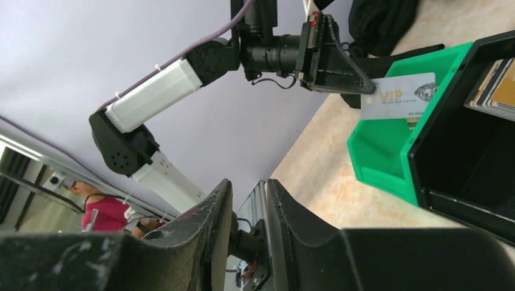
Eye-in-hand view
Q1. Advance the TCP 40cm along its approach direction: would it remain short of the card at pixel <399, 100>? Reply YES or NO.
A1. NO

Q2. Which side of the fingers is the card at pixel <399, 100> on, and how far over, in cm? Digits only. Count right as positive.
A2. 18.5

